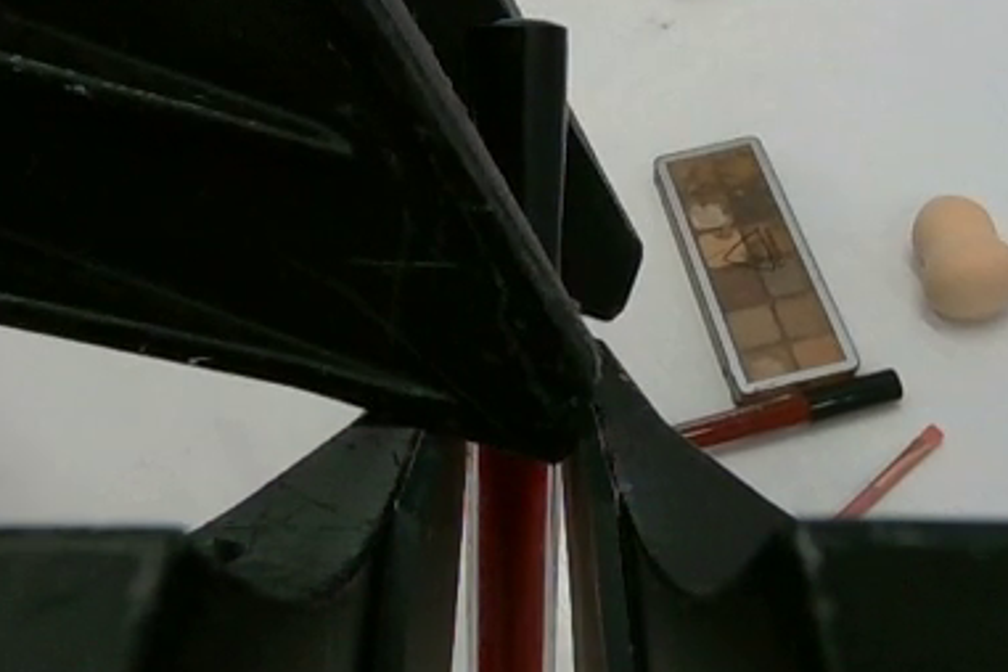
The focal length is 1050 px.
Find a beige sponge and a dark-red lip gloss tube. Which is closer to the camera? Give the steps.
Beige sponge: at (966, 260), depth ≈ 41.1 cm
Dark-red lip gloss tube: at (514, 601), depth ≈ 14.4 cm
Compare the depths: 14.4 < 41.1
Closer to the camera: dark-red lip gloss tube
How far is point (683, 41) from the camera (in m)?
0.548
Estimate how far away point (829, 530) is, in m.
0.034
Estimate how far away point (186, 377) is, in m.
0.457
